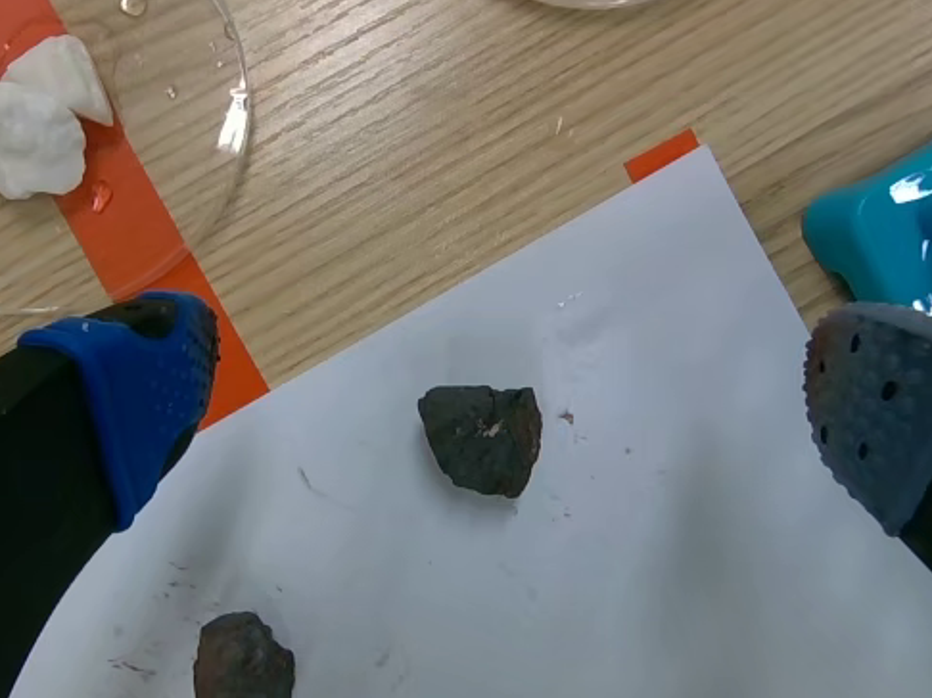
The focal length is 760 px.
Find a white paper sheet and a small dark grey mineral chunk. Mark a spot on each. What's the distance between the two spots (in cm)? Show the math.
White paper sheet: at (681, 603), depth ~ 16.9 cm
Small dark grey mineral chunk: at (482, 430), depth ~ 15.0 cm
Offset across the image ~ 6.3 cm
Depth offset = 16.9 - 15.0 = 1.9 cm
Total distance = sqrt(offset across the image**2 + depth offset**2) = sqrt(6.3**2 + 1.9**2) = 6.6 cm
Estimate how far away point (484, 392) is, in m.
0.15
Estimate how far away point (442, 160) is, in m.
0.17
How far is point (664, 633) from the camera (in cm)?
16.9
